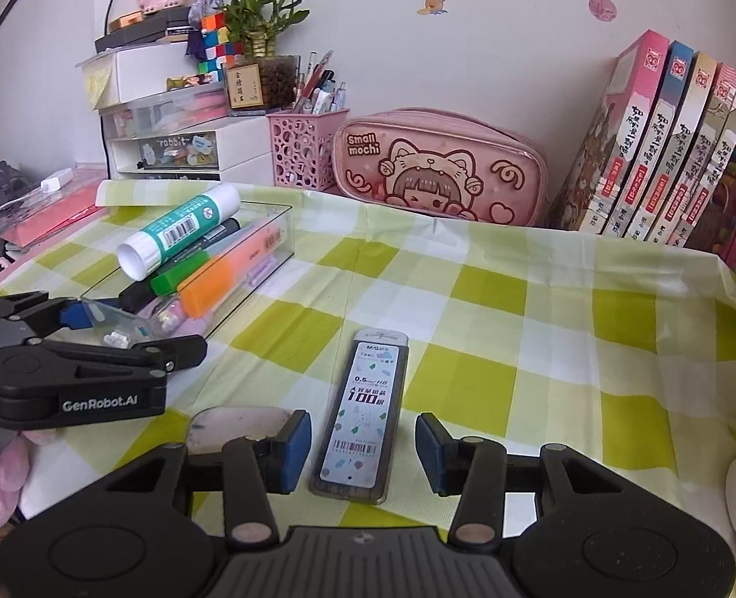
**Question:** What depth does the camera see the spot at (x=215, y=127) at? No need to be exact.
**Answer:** Along the camera's viewing axis, the spot at (x=215, y=127) is 371 millimeters out.

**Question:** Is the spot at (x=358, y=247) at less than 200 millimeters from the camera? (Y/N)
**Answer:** N.

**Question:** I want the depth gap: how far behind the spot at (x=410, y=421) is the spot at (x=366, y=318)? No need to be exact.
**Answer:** The spot at (x=366, y=318) is more remote from the camera than the spot at (x=410, y=421) by 69 millimeters.

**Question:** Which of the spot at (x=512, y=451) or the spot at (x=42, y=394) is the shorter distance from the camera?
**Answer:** Measured from the camera, the closer of the spot at (x=512, y=451) and the spot at (x=42, y=394) is the spot at (x=42, y=394).

